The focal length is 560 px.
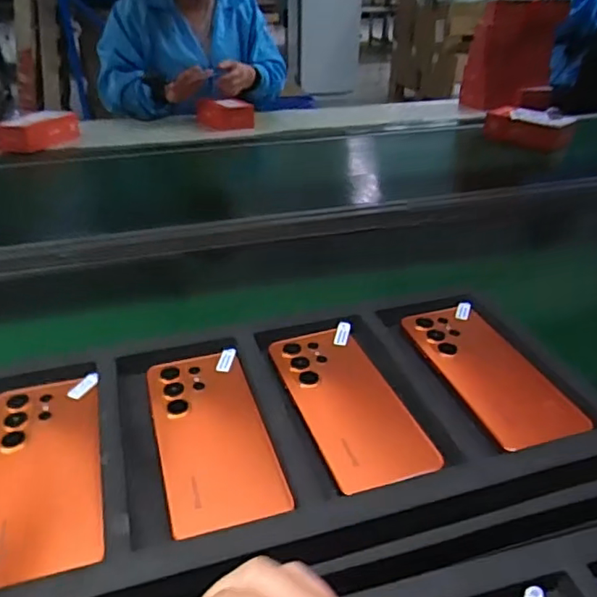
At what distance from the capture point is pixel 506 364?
18.25 inches

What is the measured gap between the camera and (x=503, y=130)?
1.276 meters

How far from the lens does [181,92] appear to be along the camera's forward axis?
1413mm

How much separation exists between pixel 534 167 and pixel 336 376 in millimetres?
1215

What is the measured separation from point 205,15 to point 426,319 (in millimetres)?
1280

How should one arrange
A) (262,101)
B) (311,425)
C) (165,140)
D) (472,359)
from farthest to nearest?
(262,101)
(165,140)
(472,359)
(311,425)

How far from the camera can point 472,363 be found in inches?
18.44

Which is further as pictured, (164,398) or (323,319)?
(323,319)

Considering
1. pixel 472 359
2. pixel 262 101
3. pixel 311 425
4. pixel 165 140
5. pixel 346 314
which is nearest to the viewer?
pixel 311 425

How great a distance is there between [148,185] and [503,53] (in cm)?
100.5

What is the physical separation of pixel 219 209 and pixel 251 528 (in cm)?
133.4

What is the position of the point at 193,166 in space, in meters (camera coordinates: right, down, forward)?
(-0.296, -0.371, 1.555)

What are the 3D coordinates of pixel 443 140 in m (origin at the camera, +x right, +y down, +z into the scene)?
(0.467, -0.510, 1.804)

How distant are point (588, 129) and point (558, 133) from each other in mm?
554

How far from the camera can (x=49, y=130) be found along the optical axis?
124.2 centimetres

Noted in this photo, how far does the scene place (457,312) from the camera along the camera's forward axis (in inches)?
21.02

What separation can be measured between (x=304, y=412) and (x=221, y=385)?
72mm

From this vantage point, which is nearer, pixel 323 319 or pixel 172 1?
pixel 323 319

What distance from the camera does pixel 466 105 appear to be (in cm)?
159.0

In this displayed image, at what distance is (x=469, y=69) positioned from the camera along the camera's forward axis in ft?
5.151

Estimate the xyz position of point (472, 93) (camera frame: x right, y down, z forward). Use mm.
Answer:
(478, -564, 1537)

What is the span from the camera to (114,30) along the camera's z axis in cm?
144.8

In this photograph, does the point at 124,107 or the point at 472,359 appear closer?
the point at 472,359
